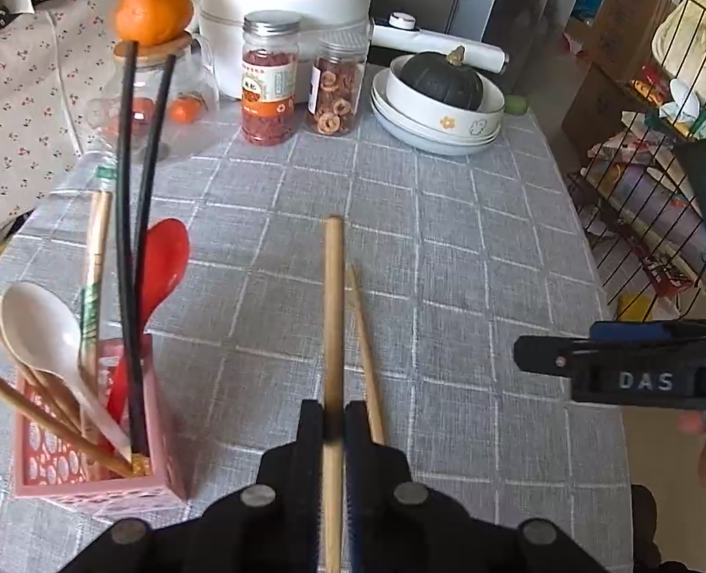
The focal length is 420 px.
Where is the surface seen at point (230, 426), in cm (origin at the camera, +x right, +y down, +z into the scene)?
(-8.2, 9.3, 26.0)

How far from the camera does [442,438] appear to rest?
28.1 cm

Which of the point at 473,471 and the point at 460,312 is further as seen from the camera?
the point at 460,312

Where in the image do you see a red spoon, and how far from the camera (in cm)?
[161,268], 16.9 cm

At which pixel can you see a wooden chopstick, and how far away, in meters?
(331, 316), 0.134 meters

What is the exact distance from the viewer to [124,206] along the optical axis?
136 millimetres

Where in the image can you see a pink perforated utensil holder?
(100,464)

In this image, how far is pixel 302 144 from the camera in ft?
1.49

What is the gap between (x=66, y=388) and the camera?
0.570ft

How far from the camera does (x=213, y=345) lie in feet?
0.96

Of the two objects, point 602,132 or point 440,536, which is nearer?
point 440,536

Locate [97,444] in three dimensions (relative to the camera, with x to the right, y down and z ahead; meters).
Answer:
(-0.136, 0.083, 0.181)

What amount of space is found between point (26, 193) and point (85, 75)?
0.643ft

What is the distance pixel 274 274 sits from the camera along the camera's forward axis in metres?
0.34

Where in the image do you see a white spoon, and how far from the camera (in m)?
(37, 323), 0.147 m

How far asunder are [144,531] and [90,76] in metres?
0.65

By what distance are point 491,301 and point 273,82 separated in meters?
0.30

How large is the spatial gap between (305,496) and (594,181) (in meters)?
0.69

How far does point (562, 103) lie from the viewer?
55.92 inches

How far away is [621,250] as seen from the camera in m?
0.57

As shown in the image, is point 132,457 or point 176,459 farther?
point 176,459
